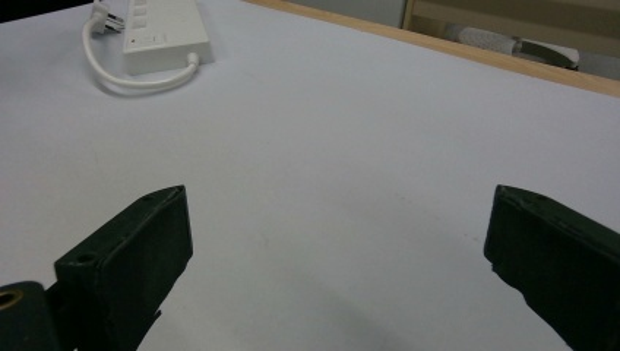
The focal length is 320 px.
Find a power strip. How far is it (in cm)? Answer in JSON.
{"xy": [164, 25], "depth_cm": 36.1}
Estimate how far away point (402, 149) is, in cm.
23.8
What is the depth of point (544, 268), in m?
0.073
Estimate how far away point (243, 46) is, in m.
0.379
